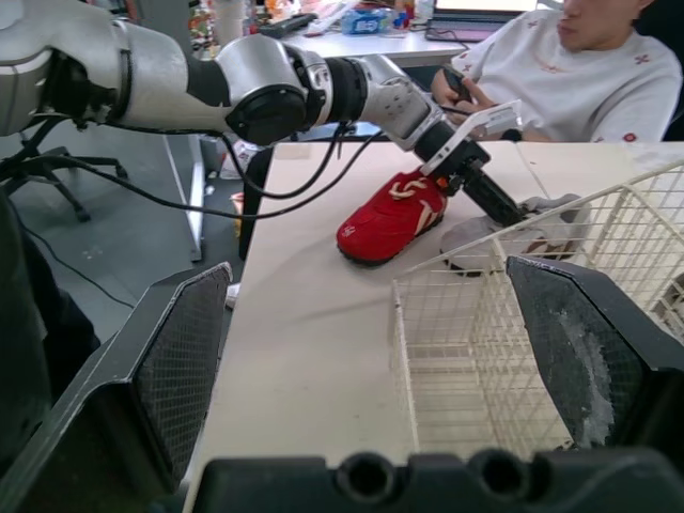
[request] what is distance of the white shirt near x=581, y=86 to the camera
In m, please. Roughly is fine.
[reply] 0.86 metres
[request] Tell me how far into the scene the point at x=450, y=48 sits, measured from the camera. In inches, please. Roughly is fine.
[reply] 47 inches
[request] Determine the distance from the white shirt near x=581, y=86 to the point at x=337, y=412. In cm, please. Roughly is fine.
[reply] 87 centimetres
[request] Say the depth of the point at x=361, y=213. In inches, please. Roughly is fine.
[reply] 19 inches
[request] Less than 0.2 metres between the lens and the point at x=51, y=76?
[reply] no
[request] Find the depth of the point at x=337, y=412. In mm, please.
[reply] 331 millimetres
